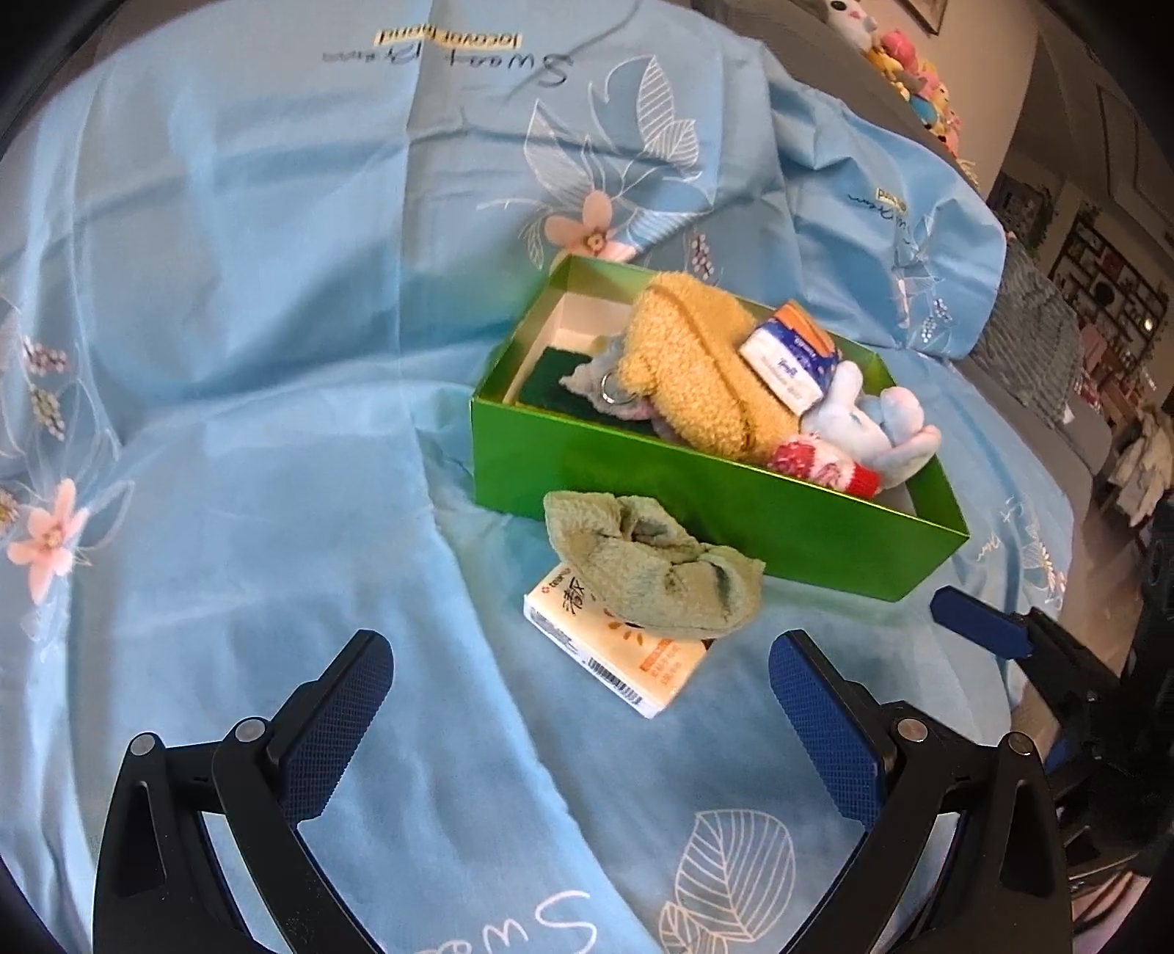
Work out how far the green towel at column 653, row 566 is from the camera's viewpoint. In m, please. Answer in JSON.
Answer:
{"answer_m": 0.172}
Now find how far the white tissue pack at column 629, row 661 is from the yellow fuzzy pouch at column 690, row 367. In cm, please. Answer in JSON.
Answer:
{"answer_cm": 13.5}
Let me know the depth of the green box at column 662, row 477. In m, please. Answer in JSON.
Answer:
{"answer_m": 0.195}
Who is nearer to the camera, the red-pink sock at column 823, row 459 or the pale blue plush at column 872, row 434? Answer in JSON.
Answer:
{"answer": "red-pink sock"}
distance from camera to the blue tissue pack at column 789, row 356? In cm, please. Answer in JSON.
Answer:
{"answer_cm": 21.8}
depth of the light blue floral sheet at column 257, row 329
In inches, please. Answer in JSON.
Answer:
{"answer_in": 9.1}
